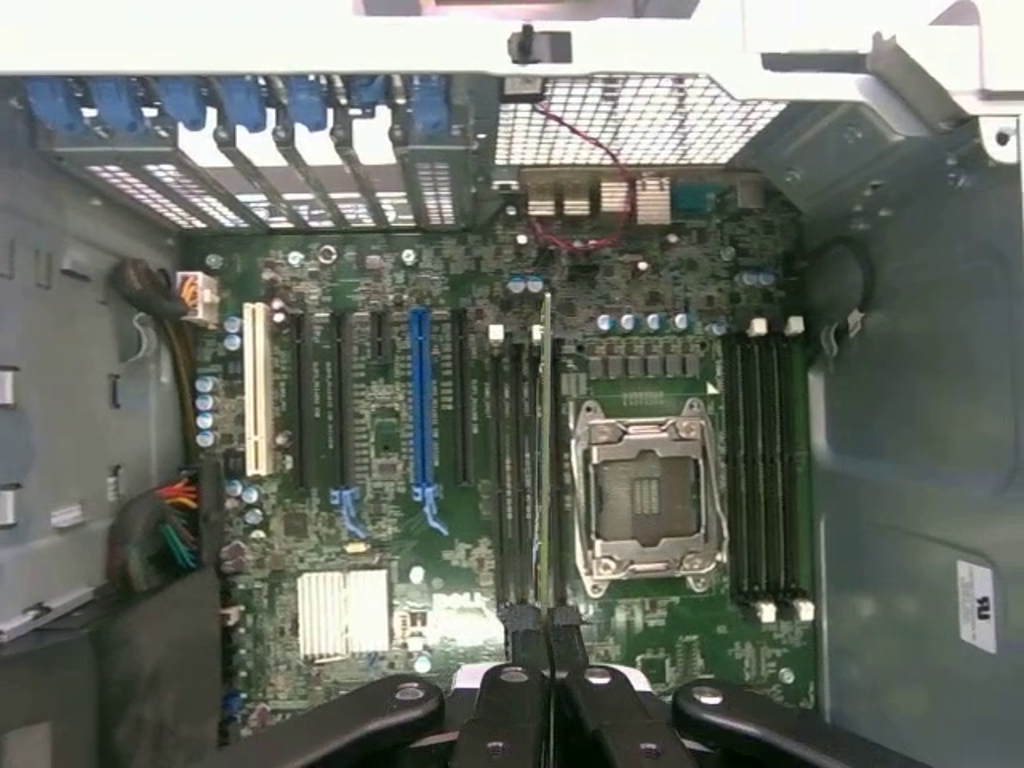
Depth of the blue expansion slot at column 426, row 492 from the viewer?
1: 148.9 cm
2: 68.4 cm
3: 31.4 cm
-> 3
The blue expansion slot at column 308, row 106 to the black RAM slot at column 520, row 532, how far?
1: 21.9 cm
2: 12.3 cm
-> 1
